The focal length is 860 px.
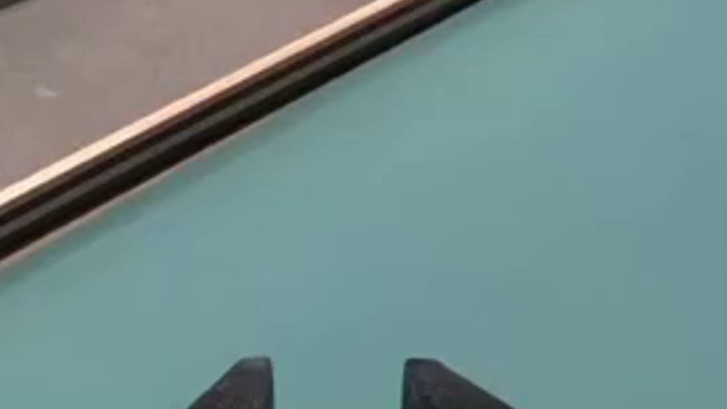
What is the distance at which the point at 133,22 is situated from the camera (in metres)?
1.822

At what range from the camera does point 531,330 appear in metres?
0.488

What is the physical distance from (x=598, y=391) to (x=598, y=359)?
0.76 inches

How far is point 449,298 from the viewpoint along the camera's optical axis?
1.609ft

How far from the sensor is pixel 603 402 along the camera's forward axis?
46.9 cm

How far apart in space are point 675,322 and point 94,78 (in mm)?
1432

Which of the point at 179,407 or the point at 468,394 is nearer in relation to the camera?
the point at 468,394

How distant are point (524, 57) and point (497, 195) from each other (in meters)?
0.129

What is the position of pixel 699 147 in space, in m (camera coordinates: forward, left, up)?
(0.597, -0.219, 0.037)

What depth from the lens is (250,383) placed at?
9.6 cm

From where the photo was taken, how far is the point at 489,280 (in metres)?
0.503

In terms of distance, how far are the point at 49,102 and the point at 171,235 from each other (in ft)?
4.219

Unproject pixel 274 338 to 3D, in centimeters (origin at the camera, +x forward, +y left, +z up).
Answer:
(45.5, 4.8, -7.2)

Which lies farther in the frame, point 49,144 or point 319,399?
point 49,144

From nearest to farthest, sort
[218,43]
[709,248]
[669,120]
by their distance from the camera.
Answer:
1. [709,248]
2. [669,120]
3. [218,43]

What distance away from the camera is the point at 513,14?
64.8 centimetres

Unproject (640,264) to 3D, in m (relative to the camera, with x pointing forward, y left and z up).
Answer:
(0.529, -0.162, -0.036)

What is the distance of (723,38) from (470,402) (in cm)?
64.5

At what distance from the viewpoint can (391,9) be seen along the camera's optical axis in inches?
23.87

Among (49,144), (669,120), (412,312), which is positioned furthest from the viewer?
(49,144)

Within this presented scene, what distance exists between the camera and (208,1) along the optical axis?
190.2cm

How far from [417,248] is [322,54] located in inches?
5.95

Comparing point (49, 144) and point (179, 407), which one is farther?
point (49, 144)
